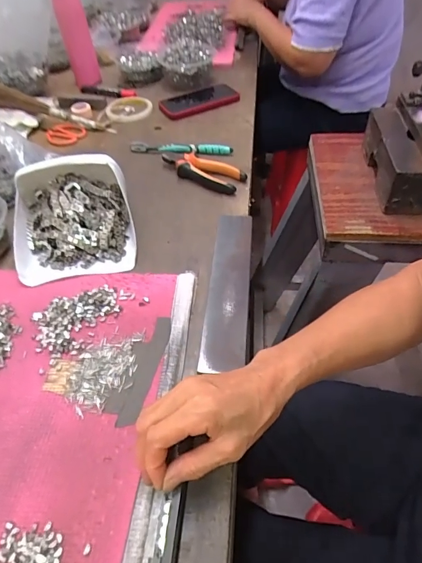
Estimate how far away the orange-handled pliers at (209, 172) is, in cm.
64.3
